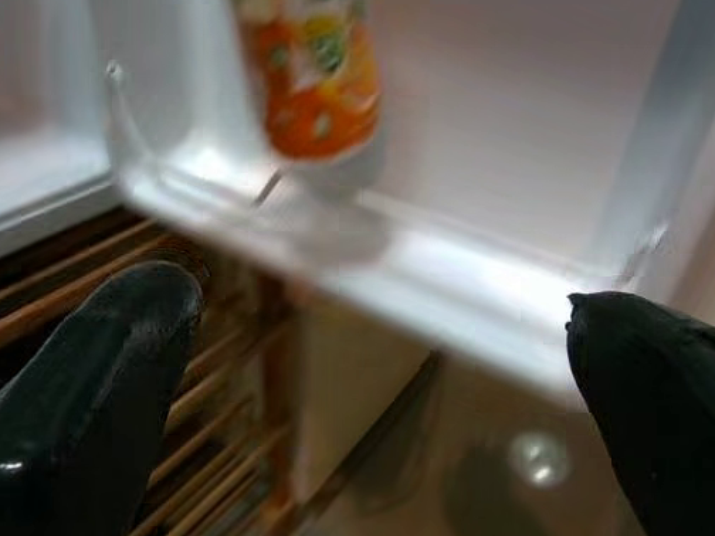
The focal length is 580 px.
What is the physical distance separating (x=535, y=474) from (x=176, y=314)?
3.073 ft

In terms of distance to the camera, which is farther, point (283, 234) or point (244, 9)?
point (283, 234)

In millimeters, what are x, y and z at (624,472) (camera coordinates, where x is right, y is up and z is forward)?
(39, -30, 86)

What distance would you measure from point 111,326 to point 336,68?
0.177 metres

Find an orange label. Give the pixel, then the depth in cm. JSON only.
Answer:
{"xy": [304, 43], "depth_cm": 21.5}

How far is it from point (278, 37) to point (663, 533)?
196mm

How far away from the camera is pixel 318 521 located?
87.8 centimetres

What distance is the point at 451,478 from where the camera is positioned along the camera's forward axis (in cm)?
91.9

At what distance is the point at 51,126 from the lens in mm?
466

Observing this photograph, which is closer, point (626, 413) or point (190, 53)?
point (626, 413)

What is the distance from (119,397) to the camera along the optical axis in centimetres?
6.8

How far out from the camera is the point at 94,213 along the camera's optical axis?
1.410 feet

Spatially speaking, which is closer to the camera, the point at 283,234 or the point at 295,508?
the point at 283,234

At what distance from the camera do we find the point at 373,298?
0.278m

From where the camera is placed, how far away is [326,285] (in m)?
0.290

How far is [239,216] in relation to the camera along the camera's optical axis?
1.090 ft

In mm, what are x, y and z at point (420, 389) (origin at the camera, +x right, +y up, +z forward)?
(110, -212, 1019)

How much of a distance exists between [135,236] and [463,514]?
68.9 cm
